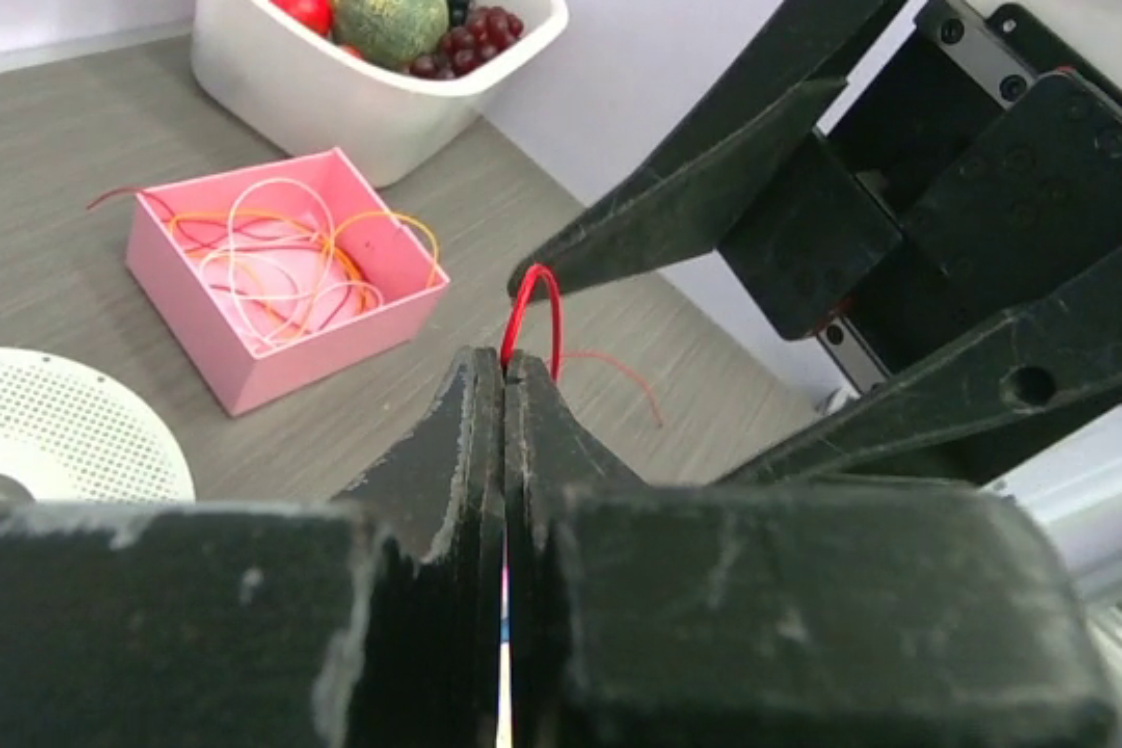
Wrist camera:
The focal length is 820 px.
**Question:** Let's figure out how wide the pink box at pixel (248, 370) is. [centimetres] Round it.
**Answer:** Approximately 18 cm

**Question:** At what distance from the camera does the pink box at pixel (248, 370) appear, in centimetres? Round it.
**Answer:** Approximately 50 cm

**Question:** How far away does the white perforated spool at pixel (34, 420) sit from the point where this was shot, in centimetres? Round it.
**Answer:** Approximately 42 cm

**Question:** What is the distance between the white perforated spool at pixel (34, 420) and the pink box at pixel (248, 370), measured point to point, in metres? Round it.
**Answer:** Approximately 0.12 m

